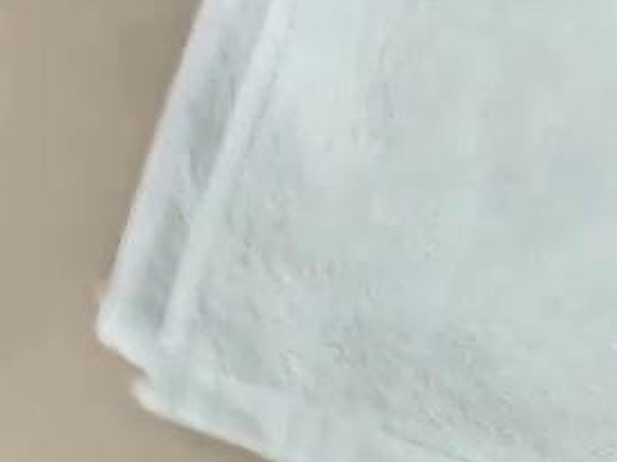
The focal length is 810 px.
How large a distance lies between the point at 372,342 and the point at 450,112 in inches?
2.49

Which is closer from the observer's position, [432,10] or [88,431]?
[432,10]

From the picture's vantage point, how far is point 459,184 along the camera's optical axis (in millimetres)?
203

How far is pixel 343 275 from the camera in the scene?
21.1 centimetres

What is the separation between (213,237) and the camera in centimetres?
21.5

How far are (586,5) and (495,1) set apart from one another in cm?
2.4

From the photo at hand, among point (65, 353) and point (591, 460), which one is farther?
point (65, 353)

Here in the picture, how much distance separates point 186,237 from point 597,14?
0.123m

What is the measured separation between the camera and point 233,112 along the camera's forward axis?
0.693 ft

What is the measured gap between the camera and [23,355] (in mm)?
229

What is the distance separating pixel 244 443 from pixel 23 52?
0.421ft

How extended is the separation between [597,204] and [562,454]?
0.224ft

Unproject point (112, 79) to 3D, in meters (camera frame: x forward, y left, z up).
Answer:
(0.216, 0.053, 0.043)

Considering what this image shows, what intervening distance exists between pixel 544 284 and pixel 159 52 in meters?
0.119

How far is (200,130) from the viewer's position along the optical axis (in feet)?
0.700

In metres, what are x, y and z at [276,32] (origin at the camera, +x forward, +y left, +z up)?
(0.207, 0.009, 0.052)

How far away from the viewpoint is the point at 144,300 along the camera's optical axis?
8.69 inches

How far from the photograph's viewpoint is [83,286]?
0.224m

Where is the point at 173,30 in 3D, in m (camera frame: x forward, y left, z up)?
(0.212, 0.036, 0.055)

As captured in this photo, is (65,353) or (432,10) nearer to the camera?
(432,10)

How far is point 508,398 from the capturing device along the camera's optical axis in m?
0.207
